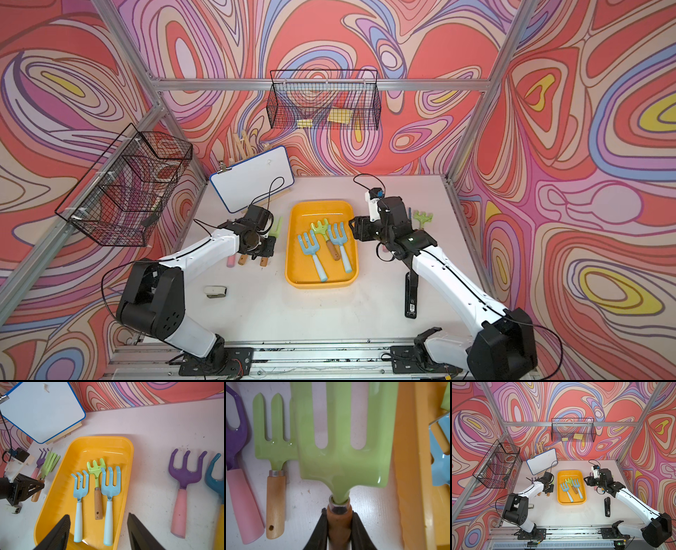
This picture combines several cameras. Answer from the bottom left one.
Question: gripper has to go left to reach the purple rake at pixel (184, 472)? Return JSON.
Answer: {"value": false}

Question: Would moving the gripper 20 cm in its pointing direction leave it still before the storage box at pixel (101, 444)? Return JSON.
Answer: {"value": true}

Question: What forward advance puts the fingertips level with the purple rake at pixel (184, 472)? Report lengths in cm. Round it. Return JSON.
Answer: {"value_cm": 17}

